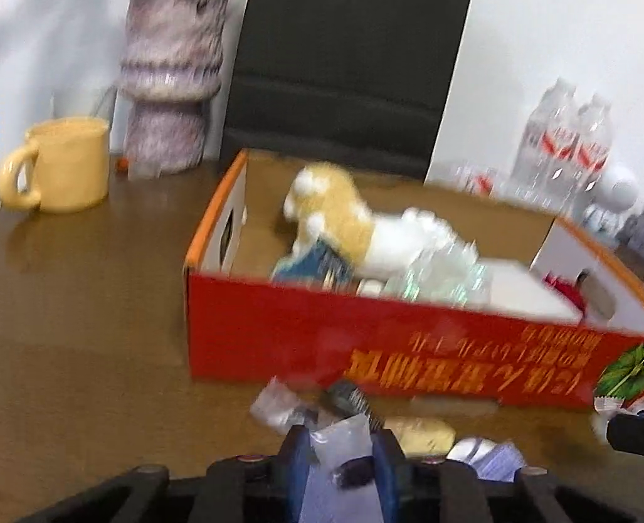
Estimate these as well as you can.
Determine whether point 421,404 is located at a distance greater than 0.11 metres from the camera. Yes
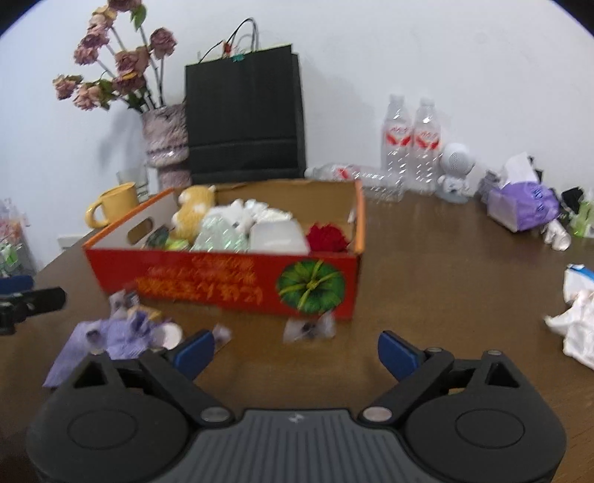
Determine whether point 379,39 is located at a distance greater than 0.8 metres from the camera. No
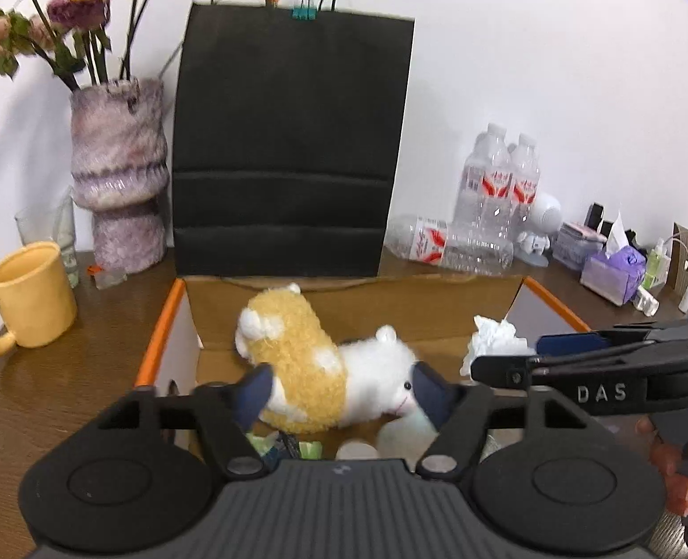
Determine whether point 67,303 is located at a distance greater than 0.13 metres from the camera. Yes
